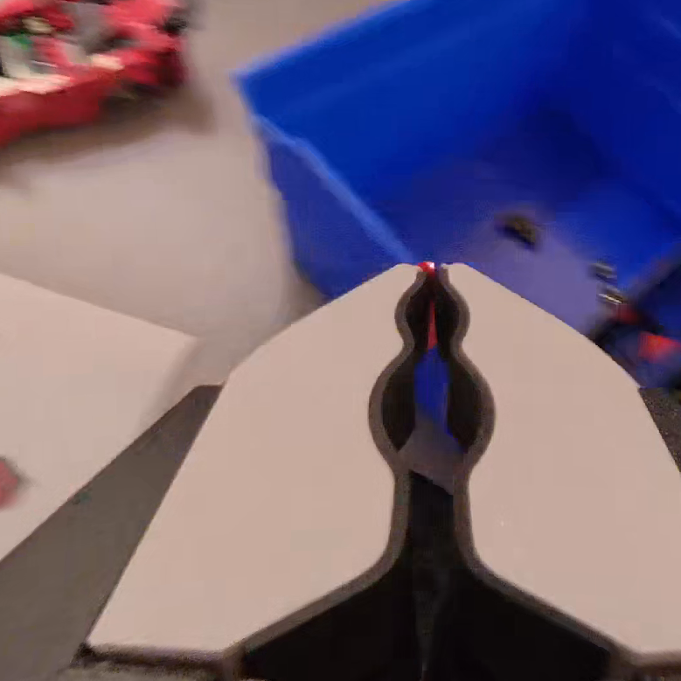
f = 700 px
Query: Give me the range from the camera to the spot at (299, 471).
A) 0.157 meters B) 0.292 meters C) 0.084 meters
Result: C) 0.084 meters
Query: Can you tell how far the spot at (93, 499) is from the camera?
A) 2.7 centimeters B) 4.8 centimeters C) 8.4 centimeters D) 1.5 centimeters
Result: C) 8.4 centimeters
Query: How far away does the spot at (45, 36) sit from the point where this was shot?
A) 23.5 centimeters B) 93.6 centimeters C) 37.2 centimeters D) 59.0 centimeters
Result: C) 37.2 centimeters
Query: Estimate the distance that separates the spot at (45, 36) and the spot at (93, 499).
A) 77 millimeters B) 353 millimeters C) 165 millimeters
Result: B) 353 millimeters
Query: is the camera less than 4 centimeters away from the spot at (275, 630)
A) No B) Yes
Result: A) No
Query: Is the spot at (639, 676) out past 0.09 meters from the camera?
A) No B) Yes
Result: A) No
